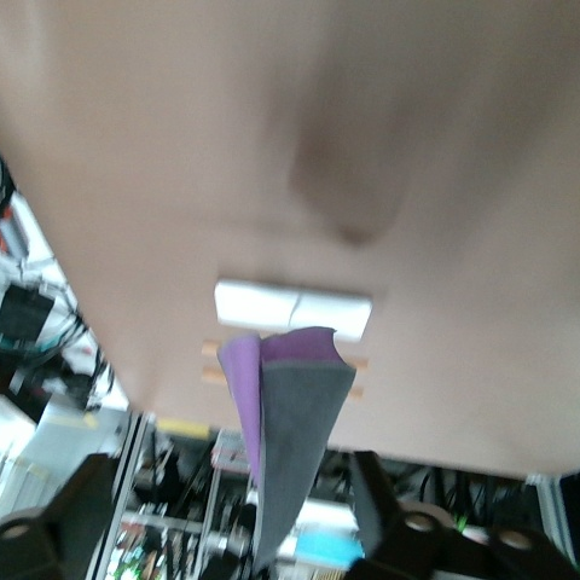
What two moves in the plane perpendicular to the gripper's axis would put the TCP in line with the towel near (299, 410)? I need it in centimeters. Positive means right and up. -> 3.4, -3.0
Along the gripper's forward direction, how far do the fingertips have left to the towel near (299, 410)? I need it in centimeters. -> 12.9
